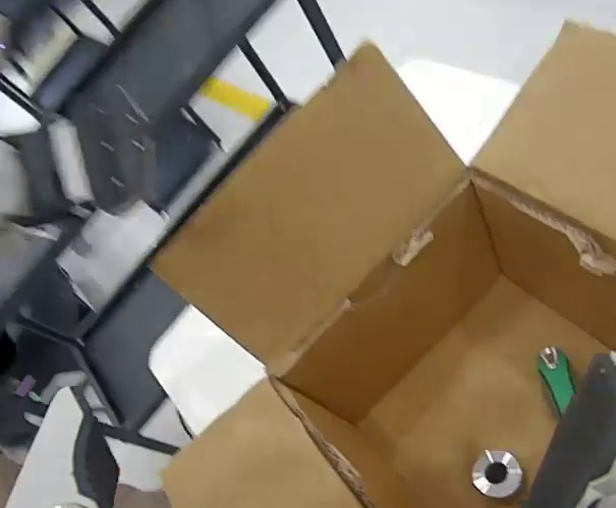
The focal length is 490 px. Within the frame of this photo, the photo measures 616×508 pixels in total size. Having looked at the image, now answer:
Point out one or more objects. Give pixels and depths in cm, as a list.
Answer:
- short metal cylinder (498, 473): 36.3 cm

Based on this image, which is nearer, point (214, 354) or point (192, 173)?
point (214, 354)

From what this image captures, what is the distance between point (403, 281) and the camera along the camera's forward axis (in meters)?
0.420

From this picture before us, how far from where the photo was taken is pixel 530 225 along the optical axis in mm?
365

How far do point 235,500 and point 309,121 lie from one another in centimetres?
27.6

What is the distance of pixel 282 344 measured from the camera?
39.9cm

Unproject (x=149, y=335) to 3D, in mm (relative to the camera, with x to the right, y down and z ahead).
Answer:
(-329, 177, 1032)

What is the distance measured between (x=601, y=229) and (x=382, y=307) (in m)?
0.184

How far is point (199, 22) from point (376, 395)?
64.1 cm

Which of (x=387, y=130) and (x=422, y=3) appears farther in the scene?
(x=422, y=3)

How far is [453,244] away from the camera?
1.399 feet

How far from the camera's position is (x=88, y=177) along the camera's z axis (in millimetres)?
252

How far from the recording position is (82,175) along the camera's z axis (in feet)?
0.830

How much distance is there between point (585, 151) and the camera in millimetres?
332

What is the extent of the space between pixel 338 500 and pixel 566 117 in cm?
31.0

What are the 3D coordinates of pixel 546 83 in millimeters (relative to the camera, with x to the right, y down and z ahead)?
(176, -125, 370)

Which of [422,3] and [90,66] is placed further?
[422,3]

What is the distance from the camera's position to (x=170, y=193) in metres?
1.796
